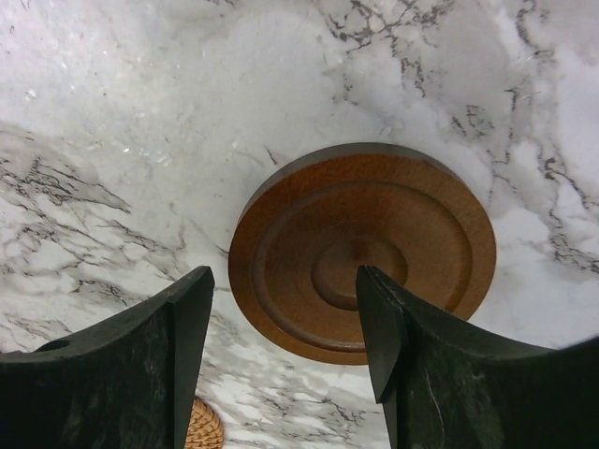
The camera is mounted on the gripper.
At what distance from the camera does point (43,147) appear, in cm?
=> roughly 13.9 centimeters
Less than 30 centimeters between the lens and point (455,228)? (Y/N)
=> Y
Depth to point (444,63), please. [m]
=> roughly 0.121 meters
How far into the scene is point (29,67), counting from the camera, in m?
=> roughly 0.124 meters
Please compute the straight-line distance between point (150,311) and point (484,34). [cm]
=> roughly 13.0 centimeters
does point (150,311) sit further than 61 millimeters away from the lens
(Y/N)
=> Y
